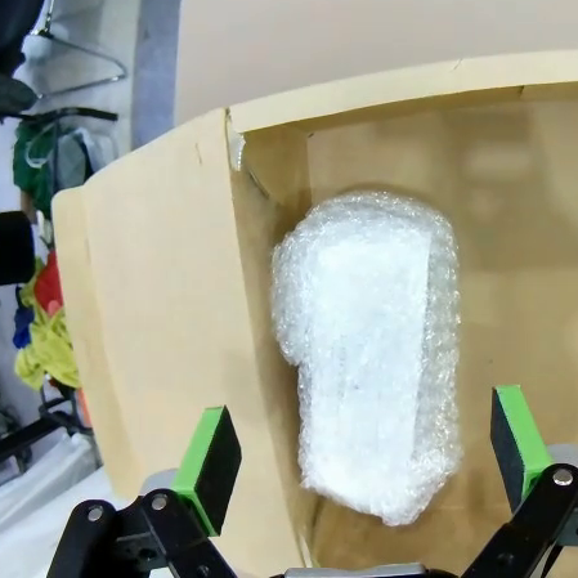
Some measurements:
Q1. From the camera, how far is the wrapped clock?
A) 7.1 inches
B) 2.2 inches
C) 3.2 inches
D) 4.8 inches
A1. A

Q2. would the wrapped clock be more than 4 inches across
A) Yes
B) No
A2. B

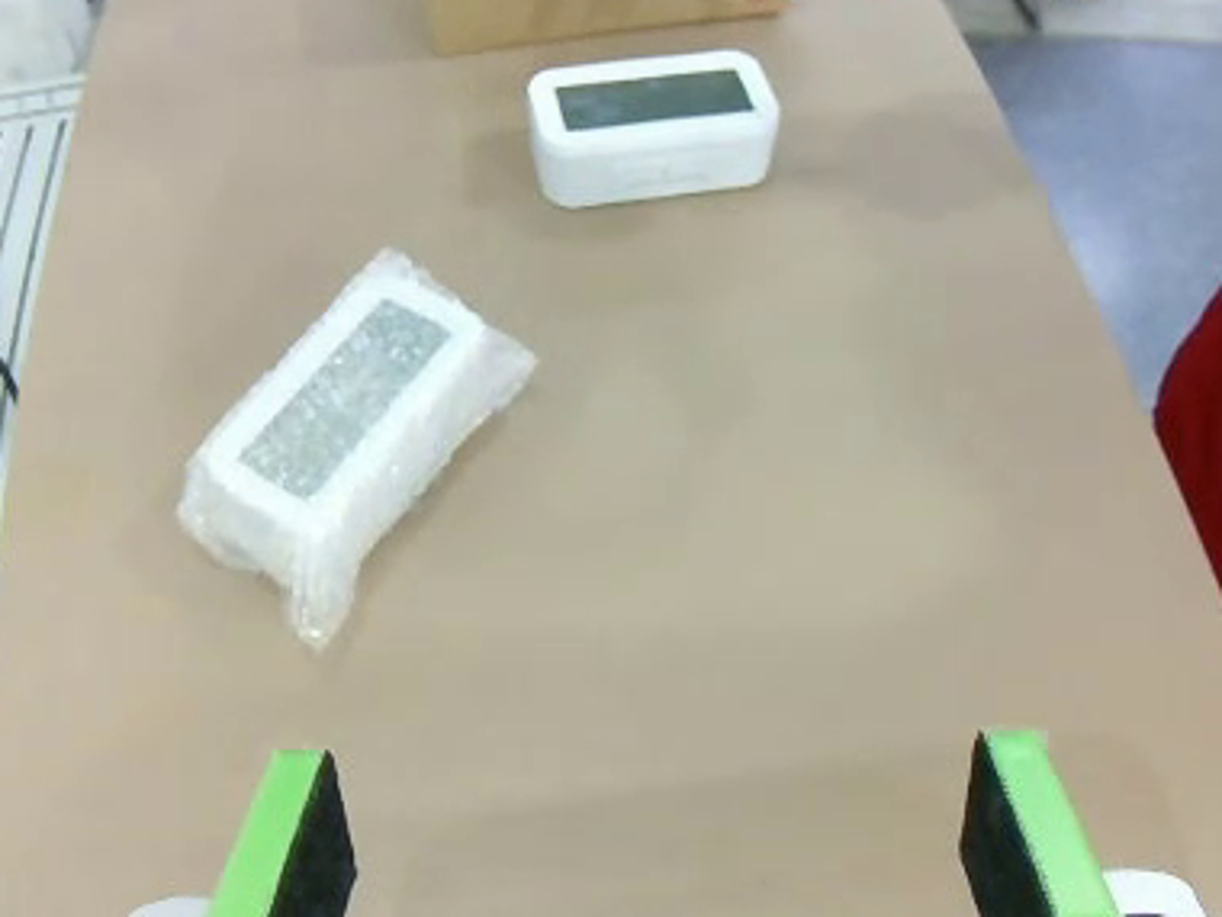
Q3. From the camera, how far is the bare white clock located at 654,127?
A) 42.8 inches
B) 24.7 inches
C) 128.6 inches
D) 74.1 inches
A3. B

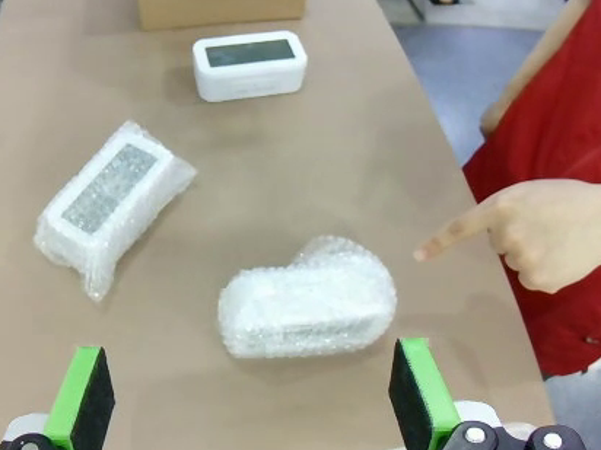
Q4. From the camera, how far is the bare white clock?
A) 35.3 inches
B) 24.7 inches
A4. B

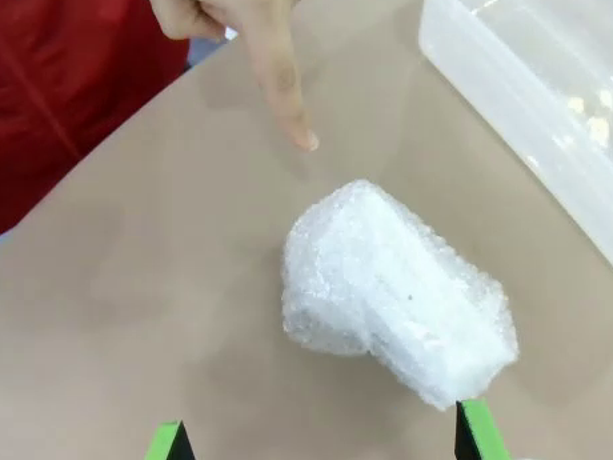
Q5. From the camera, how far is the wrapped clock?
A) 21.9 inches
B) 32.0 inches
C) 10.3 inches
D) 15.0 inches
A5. C

